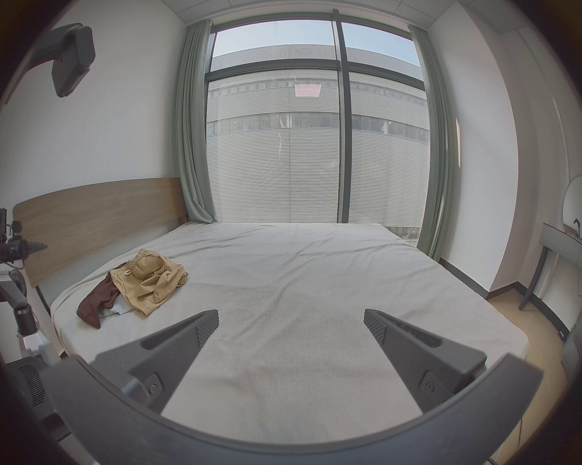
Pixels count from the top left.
Hey, which is nearer the camera, the spot at pixel <199, 258> or the spot at pixel <228, 127>?

The spot at pixel <199, 258>

Compute the depth of the spot at pixel <201, 142> in camera coordinates.

~124 cm

Estimate the true distance between the spot at pixel <184, 226> and the spot at pixel <228, 127>.

~108 cm

